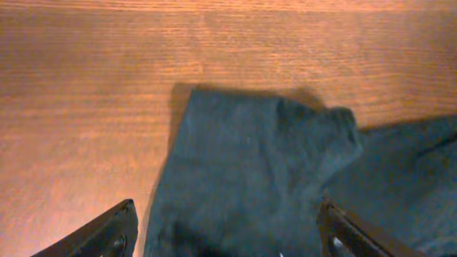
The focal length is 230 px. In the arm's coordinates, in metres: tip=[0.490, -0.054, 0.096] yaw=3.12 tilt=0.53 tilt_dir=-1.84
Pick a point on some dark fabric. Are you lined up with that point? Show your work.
Dark fabric: at (267, 154)
Spot straight below the gripper: (210, 175)
Error right in the picture: about 0.051 m
Error up in the picture: about 0.018 m
Picture right, in the arm's axes = (cos(yaw), sin(yaw)) = (cos(3.12), sin(3.12)) = (-1.000, 0.022)
Picture up, in the arm's axes = (-sin(yaw), cos(yaw)) = (-0.022, -1.000)
Move = error right * picture right + error up * picture up = 0.051 * (-1.000, 0.022) + 0.018 * (-0.022, -1.000) = (-0.051, -0.017) m
New position = tip + move = (0.490, -0.054) + (-0.051, -0.017) = (0.439, -0.071) m
Length of the move = sqrt((-0.051)^2 + (-0.017)^2) = 0.054 m
Lined up (within 0.02 m)? 0.054 >= 0.02, so no
